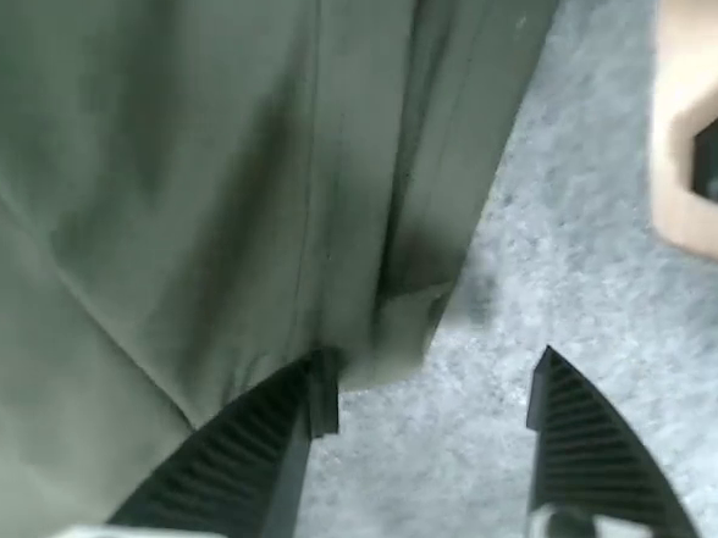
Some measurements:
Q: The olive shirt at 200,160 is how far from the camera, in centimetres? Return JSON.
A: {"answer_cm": 10.9}
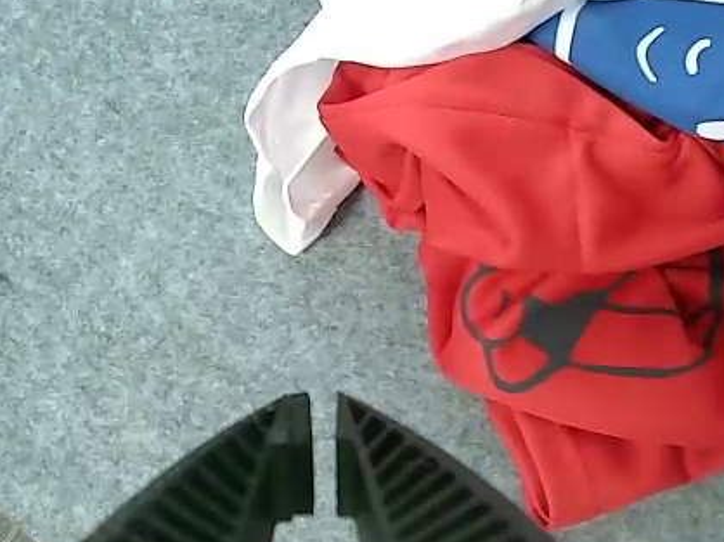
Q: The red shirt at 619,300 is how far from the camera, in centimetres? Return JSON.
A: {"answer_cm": 24.2}
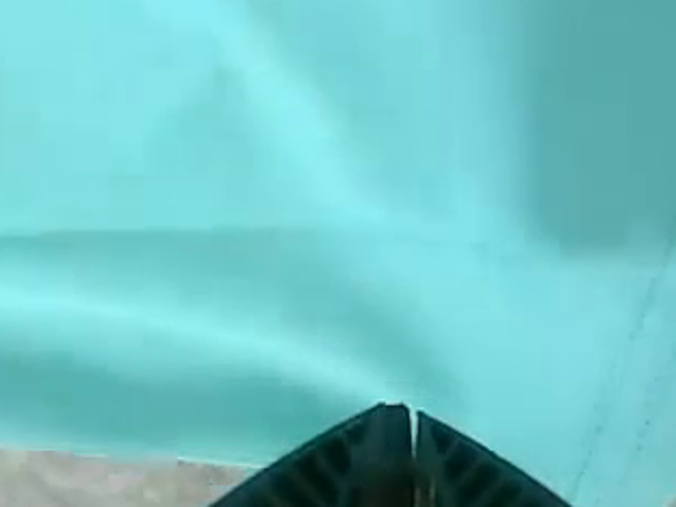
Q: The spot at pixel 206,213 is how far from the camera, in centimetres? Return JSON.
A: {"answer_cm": 16.6}
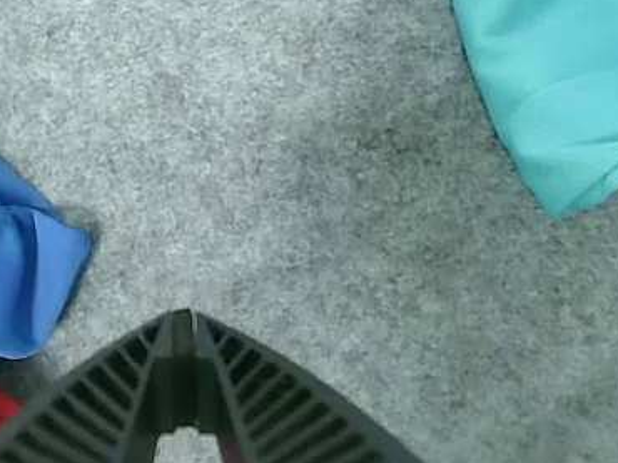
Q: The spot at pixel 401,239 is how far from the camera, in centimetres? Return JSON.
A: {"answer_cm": 25.9}
